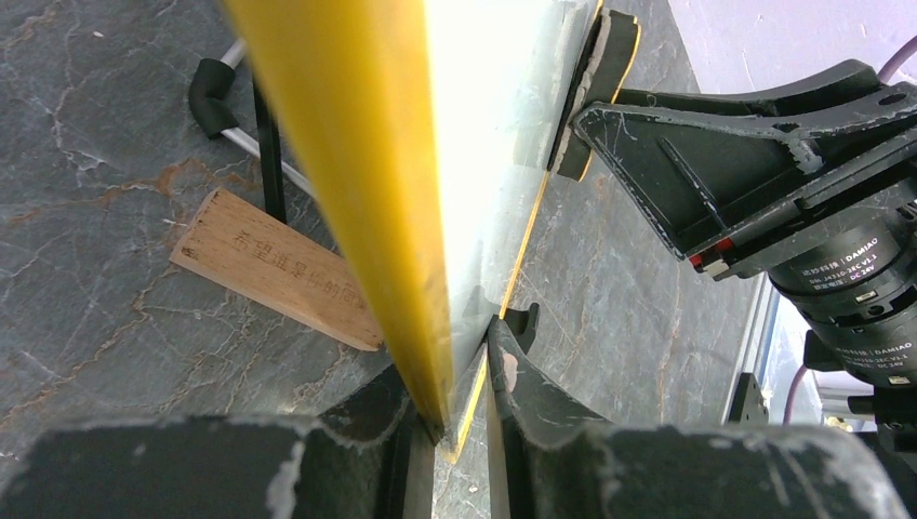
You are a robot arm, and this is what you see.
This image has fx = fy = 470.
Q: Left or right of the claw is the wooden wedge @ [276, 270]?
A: left
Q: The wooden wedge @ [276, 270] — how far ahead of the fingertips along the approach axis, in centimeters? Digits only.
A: 1.5
